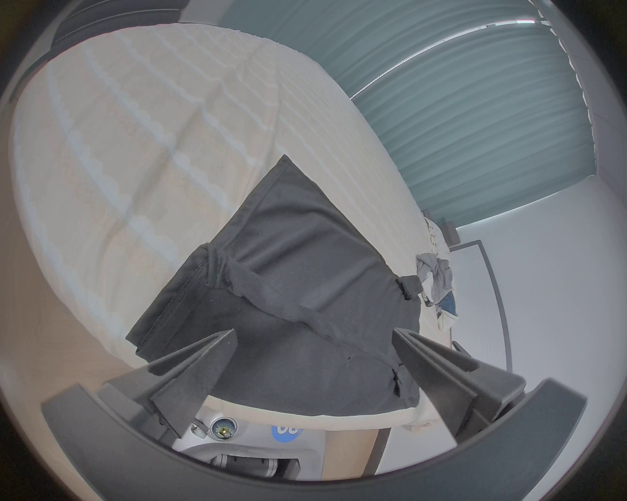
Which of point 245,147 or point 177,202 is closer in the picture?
point 177,202

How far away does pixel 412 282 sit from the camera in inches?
17.67

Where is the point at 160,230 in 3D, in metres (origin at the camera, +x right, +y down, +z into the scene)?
(-0.129, -0.017, 0.114)

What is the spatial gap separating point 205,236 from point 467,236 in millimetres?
2267

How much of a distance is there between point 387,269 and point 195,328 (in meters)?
0.386

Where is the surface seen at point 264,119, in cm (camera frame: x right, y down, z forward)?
(-8.0, -21.8, 23.3)

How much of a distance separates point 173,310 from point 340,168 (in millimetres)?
401

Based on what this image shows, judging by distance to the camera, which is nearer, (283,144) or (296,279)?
(296,279)

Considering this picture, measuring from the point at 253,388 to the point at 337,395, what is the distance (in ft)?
0.414

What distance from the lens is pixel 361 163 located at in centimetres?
50.6

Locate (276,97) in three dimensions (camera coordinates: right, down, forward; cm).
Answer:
(-7.5, -32.2, 27.5)

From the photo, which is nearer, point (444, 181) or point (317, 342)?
point (317, 342)

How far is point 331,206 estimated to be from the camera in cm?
28.7

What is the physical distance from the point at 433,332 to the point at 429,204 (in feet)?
4.945

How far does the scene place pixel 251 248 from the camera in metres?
0.165

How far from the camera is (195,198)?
14.1 cm

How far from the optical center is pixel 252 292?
0.154 metres

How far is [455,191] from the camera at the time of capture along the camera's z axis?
4.516ft

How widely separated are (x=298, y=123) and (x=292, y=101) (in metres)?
0.088

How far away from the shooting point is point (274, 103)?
26.3 centimetres

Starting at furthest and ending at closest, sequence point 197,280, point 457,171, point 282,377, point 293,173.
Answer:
1. point 457,171
2. point 293,173
3. point 282,377
4. point 197,280

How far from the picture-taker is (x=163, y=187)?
4.72 inches

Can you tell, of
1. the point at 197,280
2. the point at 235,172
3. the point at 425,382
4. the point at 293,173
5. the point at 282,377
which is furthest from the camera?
the point at 293,173
